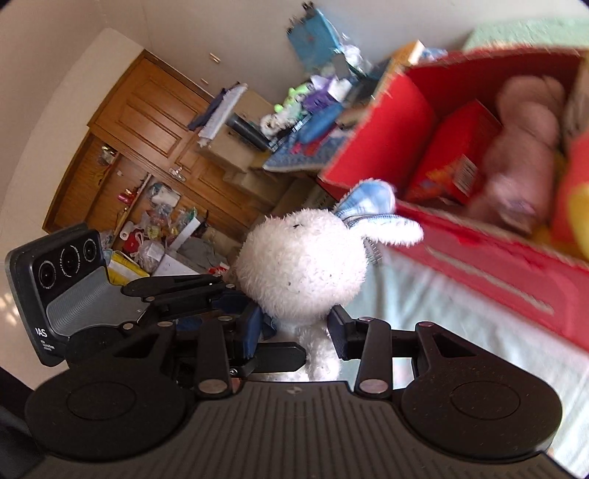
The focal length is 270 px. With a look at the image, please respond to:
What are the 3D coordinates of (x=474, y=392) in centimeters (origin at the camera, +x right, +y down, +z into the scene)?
(4.2, 3.6, 4.7)

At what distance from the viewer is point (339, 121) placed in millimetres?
601

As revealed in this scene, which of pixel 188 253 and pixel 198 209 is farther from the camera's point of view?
pixel 198 209

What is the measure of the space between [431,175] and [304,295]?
0.678 ft

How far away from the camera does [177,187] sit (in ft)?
7.78

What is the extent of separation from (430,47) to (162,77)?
7.960 feet

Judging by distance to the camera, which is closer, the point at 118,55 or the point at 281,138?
the point at 281,138

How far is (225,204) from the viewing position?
8.479 ft

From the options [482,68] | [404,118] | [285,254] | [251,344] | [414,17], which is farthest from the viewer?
[414,17]

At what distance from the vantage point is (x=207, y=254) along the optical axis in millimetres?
2198

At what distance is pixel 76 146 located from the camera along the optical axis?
5.870 feet

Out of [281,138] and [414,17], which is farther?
[281,138]

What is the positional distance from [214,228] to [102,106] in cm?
164.6

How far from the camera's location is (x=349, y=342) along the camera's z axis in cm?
9.4

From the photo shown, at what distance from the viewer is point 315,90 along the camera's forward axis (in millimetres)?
784

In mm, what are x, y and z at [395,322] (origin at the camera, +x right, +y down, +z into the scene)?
(104, 88, 265)

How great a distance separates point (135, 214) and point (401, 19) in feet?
8.51

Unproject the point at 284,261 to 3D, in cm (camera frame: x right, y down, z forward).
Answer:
(-0.5, 1.0, 12.7)

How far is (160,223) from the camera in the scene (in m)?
2.33

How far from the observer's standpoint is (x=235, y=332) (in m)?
0.10

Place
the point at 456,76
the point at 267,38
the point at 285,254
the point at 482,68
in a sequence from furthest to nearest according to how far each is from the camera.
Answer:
the point at 267,38 > the point at 456,76 > the point at 482,68 > the point at 285,254

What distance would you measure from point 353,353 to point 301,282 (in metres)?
0.04

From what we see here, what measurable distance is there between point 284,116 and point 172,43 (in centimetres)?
135.6
